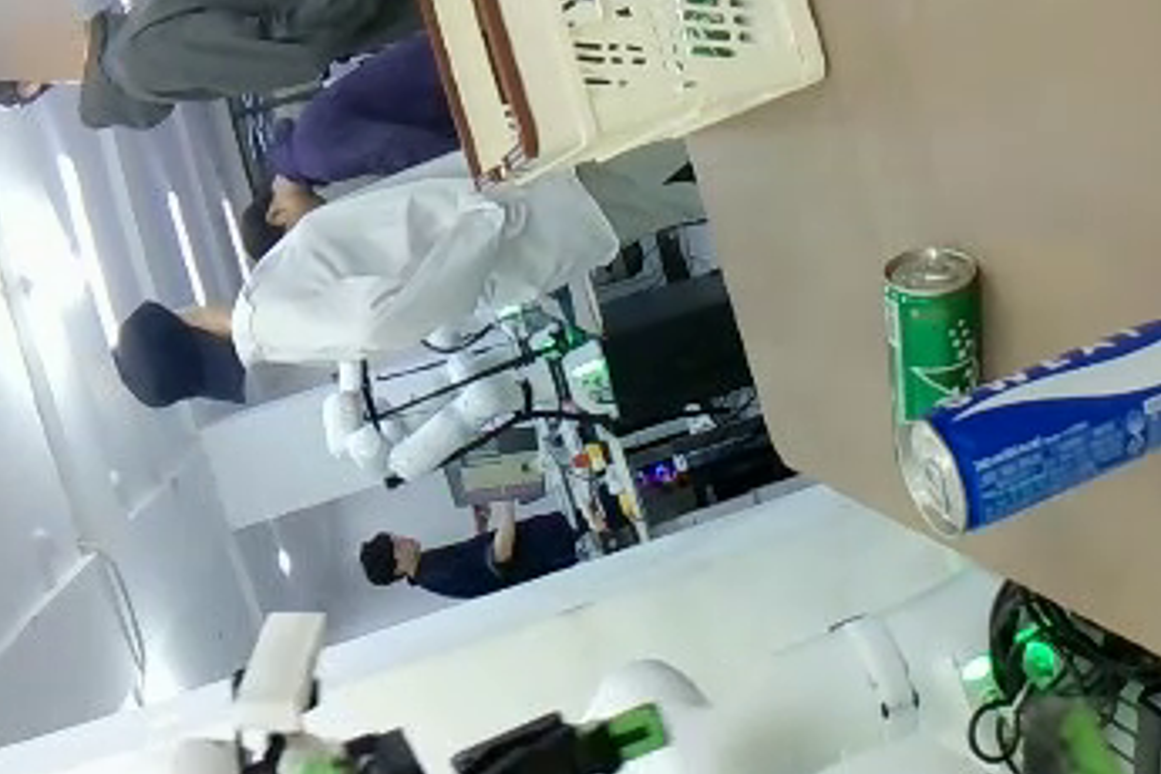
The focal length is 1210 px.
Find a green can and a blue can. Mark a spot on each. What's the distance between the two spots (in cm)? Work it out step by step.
Green can: at (930, 284), depth ≈ 66.4 cm
Blue can: at (1095, 408), depth ≈ 46.5 cm
Gap in the image plane ≈ 7.9 cm
Depth gap = 66.4 - 46.5 = 19.9 cm
Total distance = sqrt(gap in the image plane^2 + depth gap^2) = sqrt(7.9^2 + 19.9^2) = 21.4 cm
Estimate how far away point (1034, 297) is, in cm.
61.0
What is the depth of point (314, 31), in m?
1.762
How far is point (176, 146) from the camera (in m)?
5.683
